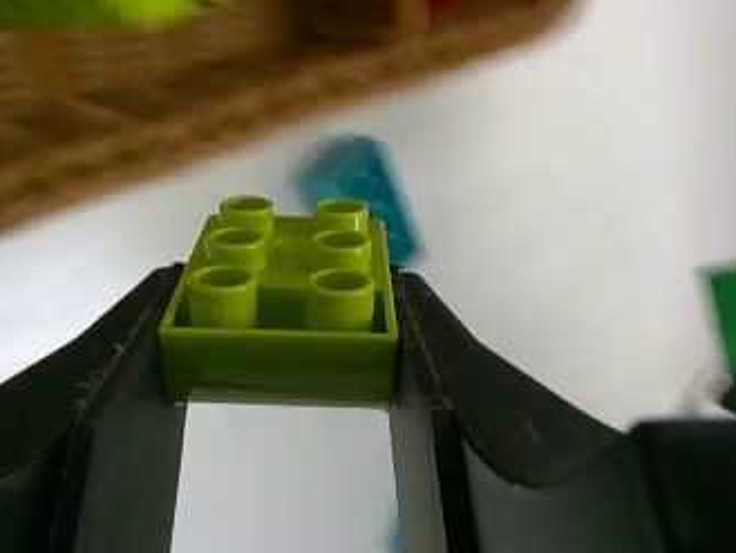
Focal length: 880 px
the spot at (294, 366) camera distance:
12 cm.
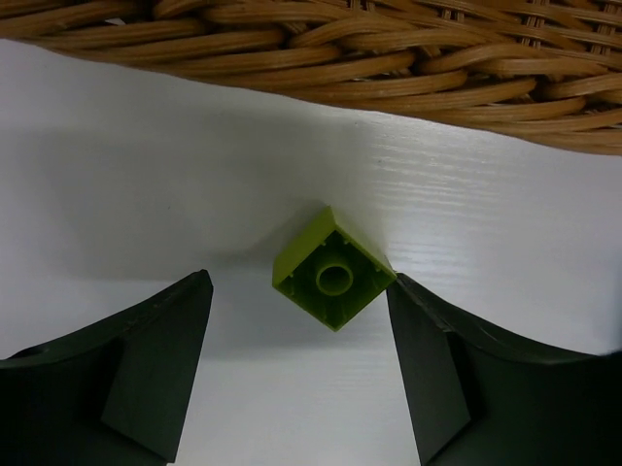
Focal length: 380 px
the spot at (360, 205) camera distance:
14 cm.
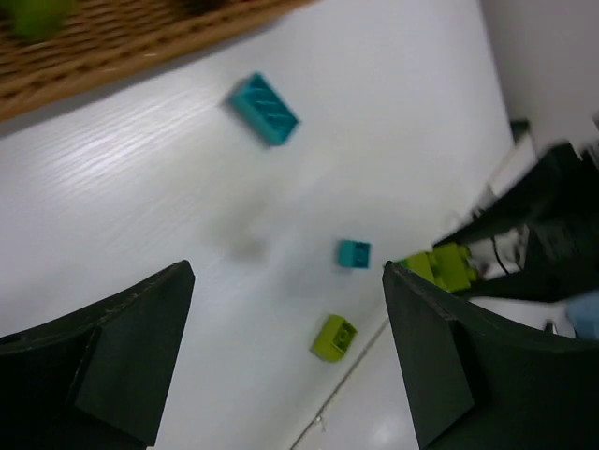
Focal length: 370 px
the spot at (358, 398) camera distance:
46 cm.
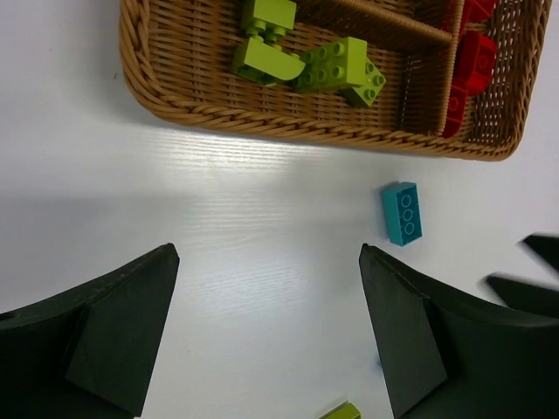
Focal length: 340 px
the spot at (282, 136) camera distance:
25 cm.
